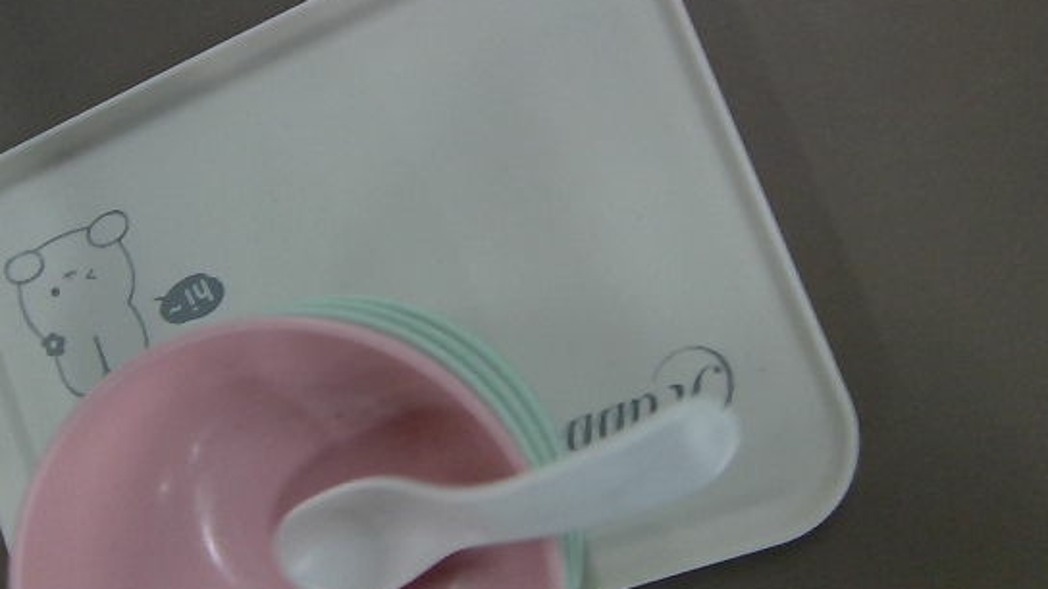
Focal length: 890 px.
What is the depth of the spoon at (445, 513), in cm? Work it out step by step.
Physical span ≈ 13.6 cm
Opposite edges: (281, 567), (733, 420)
Apparent span = √((733 − 281)² + (567 − 420)²) = 475 px
Distance from the camera = focal length × physical span ÷ apparent span = 890 × 13.6 ÷ 475 = 25.5 cm
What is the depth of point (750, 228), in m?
0.282
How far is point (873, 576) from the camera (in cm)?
27.3
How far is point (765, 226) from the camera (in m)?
0.277
